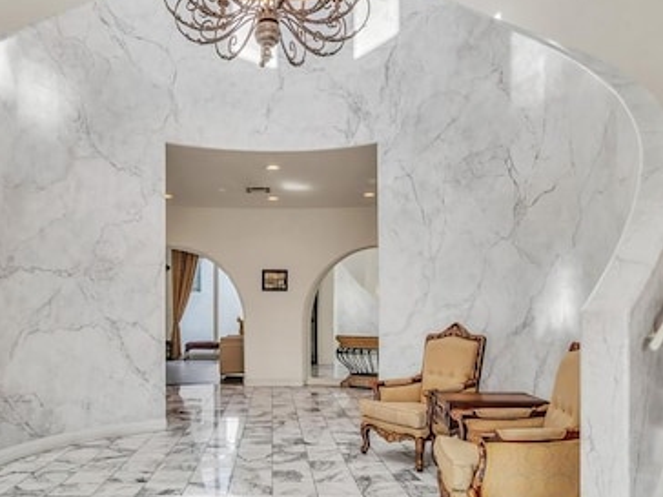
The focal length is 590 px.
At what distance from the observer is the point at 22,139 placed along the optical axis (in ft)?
17.8

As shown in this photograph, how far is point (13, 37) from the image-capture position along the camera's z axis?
5.33 metres

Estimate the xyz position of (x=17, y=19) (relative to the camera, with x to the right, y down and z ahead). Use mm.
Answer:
(-3801, -2773, 6818)

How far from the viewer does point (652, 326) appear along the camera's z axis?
3.06 meters

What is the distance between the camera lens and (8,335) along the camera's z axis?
17.3 ft

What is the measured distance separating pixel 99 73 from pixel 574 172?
4.85 metres

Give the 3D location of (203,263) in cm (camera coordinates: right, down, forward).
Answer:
(-384, 44, 1718)

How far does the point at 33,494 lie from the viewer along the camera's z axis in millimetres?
4309

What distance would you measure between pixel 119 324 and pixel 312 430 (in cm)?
257

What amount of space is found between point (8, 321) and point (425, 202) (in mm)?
4539

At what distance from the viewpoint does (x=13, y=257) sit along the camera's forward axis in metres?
5.36

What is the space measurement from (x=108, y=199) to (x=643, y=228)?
5147 mm

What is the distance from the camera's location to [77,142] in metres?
6.07

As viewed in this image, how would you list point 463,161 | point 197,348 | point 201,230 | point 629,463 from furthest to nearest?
point 197,348
point 201,230
point 463,161
point 629,463

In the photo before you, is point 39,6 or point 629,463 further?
point 39,6

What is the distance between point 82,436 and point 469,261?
14.7 feet

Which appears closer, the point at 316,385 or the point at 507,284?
the point at 507,284

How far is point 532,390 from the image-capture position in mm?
5639

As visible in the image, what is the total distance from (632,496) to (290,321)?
8.11 meters

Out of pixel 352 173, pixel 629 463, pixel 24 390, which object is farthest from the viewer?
pixel 352 173

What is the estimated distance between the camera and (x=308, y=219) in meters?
10.7

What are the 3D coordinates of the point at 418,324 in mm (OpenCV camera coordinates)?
(951, 868, 6786)

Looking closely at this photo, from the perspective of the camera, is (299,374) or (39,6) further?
(299,374)
